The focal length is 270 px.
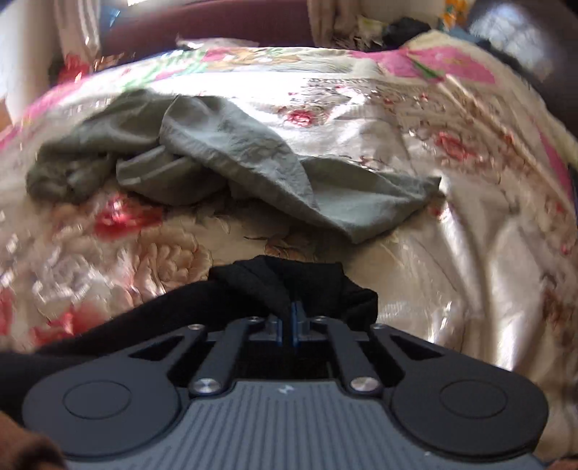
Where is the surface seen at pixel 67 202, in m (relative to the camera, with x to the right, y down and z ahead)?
(-0.280, -0.053, 0.259)

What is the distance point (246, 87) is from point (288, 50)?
0.44 metres

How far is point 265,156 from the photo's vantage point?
225 millimetres

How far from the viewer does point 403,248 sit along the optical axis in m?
0.22

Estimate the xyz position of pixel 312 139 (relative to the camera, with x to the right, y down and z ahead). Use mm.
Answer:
(37, -141, 344)

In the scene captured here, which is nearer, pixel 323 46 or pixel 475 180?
pixel 475 180

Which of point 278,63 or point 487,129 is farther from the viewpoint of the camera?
point 278,63

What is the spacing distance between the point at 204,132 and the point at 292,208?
13.2 centimetres

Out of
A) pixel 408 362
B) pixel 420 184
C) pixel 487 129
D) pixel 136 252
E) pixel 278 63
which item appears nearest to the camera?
pixel 408 362

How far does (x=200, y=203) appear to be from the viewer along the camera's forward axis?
248 mm

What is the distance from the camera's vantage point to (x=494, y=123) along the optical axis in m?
0.35

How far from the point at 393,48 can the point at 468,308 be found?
123.6cm

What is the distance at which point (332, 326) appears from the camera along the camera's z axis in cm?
8.9

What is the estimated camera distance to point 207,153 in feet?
0.71

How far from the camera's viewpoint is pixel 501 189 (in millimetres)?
286

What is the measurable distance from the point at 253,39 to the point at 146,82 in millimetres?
1219

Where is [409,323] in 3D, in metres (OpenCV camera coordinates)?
(0.087, 0.055, 0.169)

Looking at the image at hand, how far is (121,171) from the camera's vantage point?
265mm

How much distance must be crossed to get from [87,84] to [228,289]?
3.712 ft

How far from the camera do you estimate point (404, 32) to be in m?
0.88

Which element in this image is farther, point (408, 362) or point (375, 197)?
point (375, 197)

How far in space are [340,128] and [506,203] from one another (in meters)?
0.26

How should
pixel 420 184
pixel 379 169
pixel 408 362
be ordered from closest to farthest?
pixel 408 362 < pixel 420 184 < pixel 379 169
